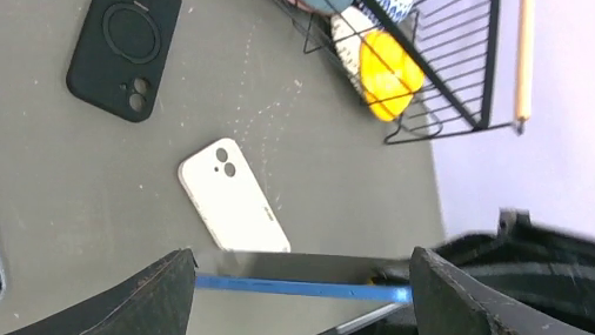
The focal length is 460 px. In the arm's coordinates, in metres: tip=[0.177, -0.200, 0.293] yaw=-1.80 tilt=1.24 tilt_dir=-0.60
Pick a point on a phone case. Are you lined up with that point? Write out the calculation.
Phone case: pixel (115, 72)
Going straight down, the gripper lands at: (33, 282)
Error right in the picture: about 0.042 m
Error up in the picture: about 0.181 m
Picture right, in the arm's axes = (cos(yaw), sin(yaw)) = (cos(-1.80), sin(-1.80)) = (-0.227, -0.974)
Picture up, in the arm's axes = (-sin(yaw), cos(yaw)) = (0.974, -0.227)
Move = error right * picture right + error up * picture up = 0.042 * (-0.227, -0.974) + 0.181 * (0.974, -0.227) = (0.167, -0.082) m
Goal = tip + move = (0.177, -0.200) + (0.167, -0.082) = (0.344, -0.282) m
Length of the move = sqrt(0.167^2 + (-0.082)^2) = 0.186 m
Lined up (within 0.02 m)? 0.186 >= 0.02, so no
